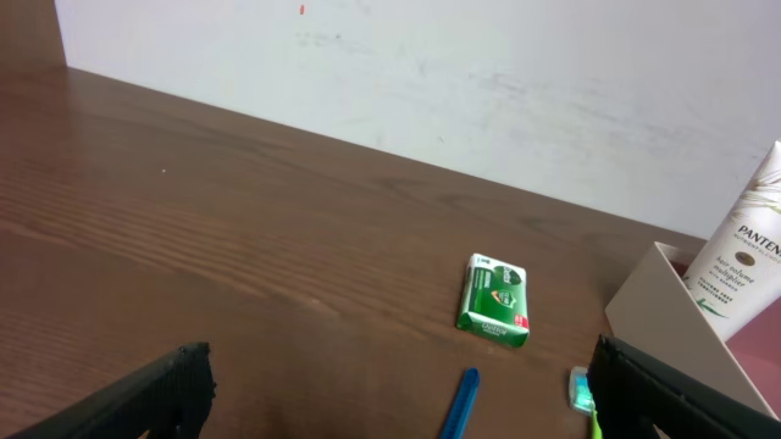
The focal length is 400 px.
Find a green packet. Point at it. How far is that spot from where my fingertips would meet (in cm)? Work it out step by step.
Where the fingertips would meet: pixel (389, 360), depth ≈ 9.5 cm
Green packet: pixel (492, 315), depth ≈ 32.9 cm
Ahead = object depth - fingertip depth = 32.9 - 9.5 = 23.4 cm
Right of the fingertips ≈ 8.3 cm
Down from the fingertips ≈ 4.5 cm
Total distance = √(ahead² + right² + down²) = √(23.4² + 8.3² + 4.5²) = 25.2 cm
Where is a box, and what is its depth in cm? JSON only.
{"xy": [660, 323], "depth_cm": 32.0}
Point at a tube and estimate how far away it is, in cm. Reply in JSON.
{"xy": [734, 273], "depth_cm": 29.4}
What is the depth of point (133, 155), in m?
0.448
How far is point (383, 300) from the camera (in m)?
0.350
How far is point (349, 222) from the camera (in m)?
0.438
